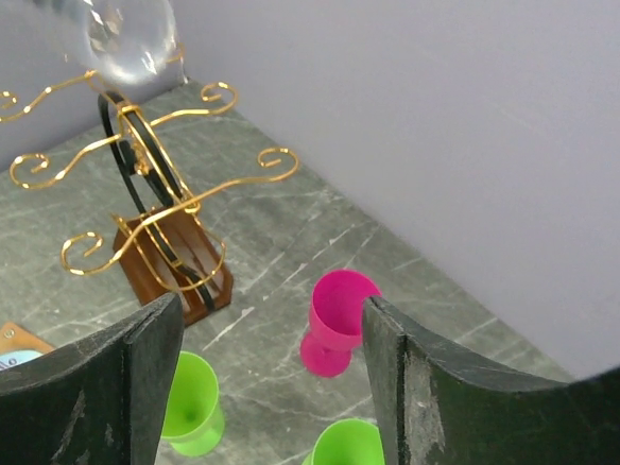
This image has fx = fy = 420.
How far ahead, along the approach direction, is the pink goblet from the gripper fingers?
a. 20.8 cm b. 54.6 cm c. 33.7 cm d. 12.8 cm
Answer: a
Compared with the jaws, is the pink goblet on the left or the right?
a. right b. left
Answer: a
